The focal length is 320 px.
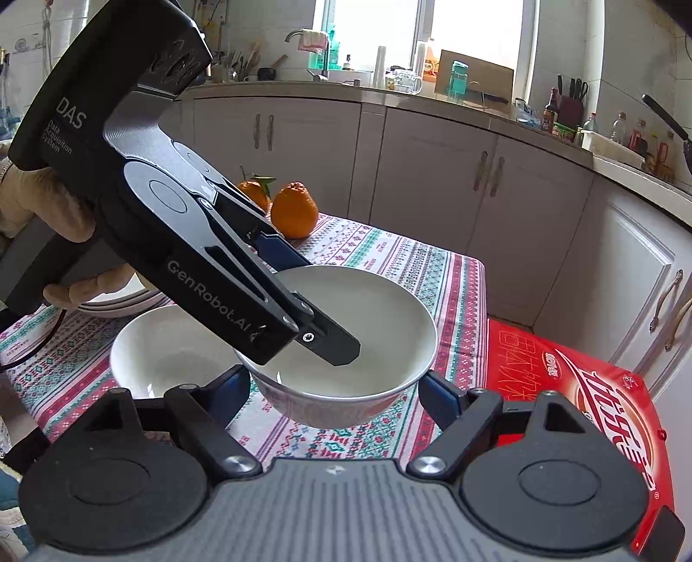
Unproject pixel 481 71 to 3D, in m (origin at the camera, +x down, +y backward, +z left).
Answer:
(-1.001, -1.056, -0.647)

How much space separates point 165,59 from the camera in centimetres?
7.9

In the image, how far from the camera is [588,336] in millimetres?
679

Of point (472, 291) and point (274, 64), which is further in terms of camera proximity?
point (274, 64)

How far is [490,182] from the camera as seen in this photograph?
0.936 m

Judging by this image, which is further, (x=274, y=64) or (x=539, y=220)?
(x=274, y=64)

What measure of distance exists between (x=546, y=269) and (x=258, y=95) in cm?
124.6

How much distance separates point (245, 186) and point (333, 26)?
1412mm

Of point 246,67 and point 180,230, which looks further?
point 246,67

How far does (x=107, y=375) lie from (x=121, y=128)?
26.7 cm

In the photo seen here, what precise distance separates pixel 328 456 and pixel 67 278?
0.218m

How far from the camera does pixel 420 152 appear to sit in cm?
97.1

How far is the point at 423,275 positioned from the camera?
0.493 metres

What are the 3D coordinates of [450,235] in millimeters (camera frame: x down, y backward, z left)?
(-219, -1086, -412)

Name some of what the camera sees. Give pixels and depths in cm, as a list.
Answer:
- patterned tablecloth (432, 276): 49.3 cm

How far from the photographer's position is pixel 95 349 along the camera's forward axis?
11.03 inches

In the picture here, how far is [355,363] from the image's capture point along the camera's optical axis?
18.6 cm

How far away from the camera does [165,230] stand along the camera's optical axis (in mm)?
78
